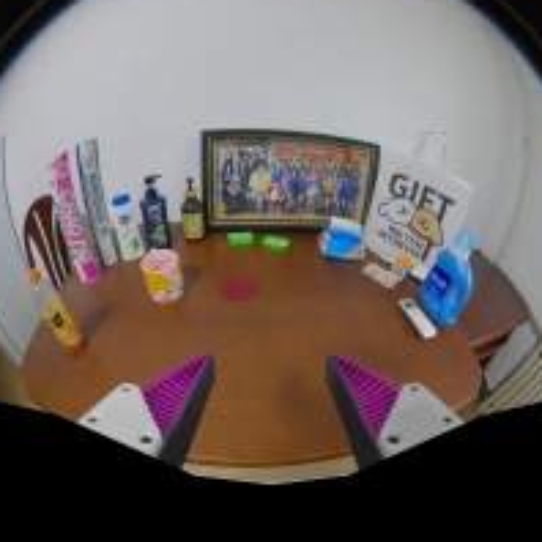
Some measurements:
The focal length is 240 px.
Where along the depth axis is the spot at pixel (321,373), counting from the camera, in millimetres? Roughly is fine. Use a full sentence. The spot at pixel (321,373) lies at roughly 415 millimeters from the camera.
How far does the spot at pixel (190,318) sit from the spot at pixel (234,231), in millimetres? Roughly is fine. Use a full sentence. From the spot at pixel (234,231) to the spot at pixel (190,318) it is 407 millimeters.
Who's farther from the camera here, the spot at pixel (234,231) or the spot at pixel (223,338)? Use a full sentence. Of the two, the spot at pixel (234,231) and the spot at pixel (223,338), the farther is the spot at pixel (234,231).
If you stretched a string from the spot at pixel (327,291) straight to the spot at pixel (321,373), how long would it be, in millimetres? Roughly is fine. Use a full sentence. The distance of the spot at pixel (327,291) from the spot at pixel (321,373) is about 242 millimeters.
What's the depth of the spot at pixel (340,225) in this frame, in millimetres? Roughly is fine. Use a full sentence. As far as I can tell, the spot at pixel (340,225) is 694 millimeters from the camera.
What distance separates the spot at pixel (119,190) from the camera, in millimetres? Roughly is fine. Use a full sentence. The z-distance from the camera to the spot at pixel (119,190) is 762 millimeters.
